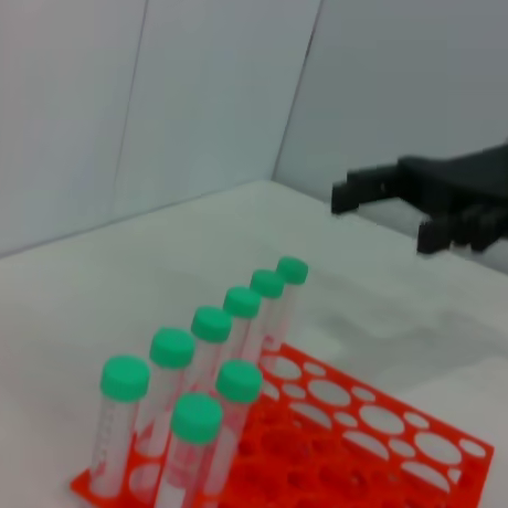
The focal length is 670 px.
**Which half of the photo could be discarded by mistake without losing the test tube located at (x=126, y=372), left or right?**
Right

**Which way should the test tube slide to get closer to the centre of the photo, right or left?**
Right

